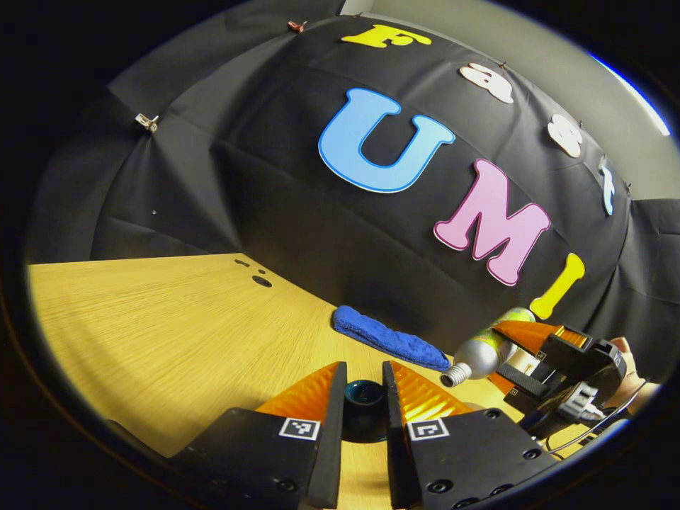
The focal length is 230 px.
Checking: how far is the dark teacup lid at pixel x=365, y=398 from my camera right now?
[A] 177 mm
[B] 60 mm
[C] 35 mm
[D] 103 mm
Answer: D
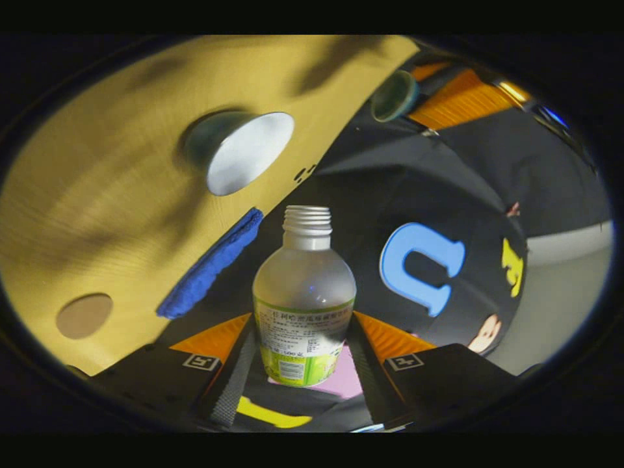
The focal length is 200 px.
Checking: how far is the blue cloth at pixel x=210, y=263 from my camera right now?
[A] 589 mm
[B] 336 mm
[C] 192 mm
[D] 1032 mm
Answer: B
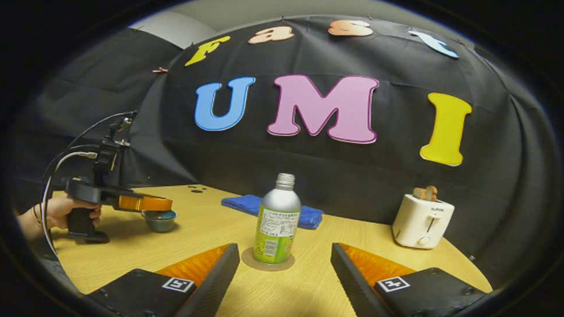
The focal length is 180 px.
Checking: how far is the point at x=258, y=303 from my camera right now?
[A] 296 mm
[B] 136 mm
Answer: B
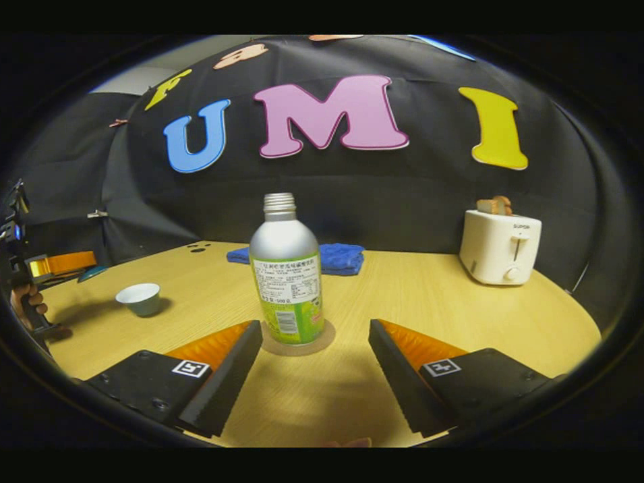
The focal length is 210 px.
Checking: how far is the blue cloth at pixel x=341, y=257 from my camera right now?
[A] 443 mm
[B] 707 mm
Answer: A
